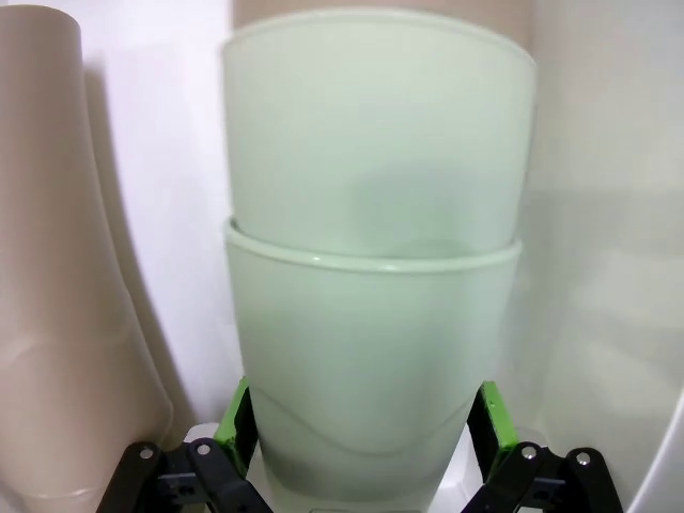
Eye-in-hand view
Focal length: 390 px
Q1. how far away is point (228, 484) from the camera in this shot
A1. 7.8 centimetres

